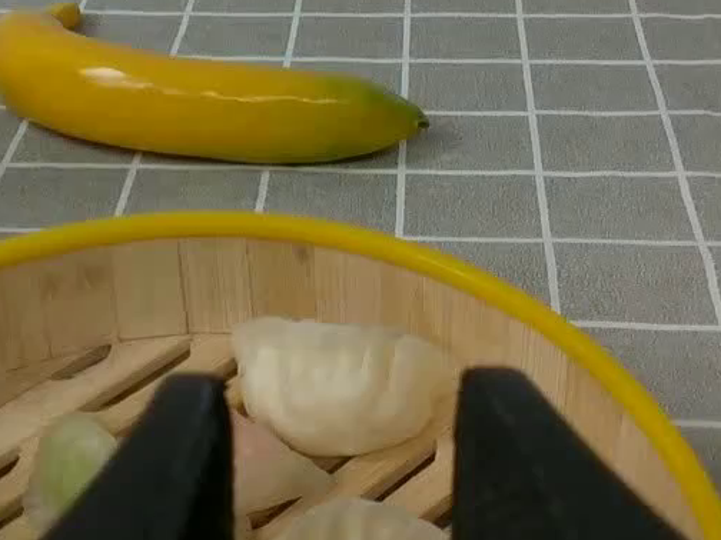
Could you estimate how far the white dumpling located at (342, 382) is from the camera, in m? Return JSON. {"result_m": 0.302}
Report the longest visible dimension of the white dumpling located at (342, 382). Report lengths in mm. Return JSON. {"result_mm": 48}
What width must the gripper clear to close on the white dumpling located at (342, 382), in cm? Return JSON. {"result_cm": 3.2}
